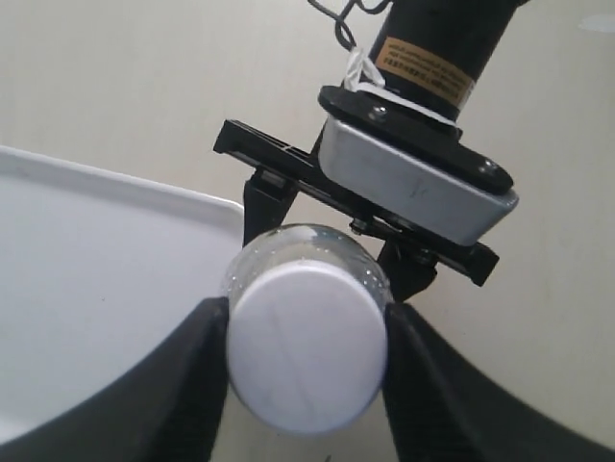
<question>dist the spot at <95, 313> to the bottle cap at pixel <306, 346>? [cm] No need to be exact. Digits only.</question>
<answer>28</answer>
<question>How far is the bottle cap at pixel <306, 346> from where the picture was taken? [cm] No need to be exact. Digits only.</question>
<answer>10</answer>
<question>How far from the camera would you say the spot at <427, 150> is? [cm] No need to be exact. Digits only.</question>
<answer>16</answer>
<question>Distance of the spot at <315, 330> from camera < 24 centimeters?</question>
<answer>yes</answer>
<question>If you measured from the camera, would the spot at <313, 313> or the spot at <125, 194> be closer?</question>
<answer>spot at <313, 313></answer>
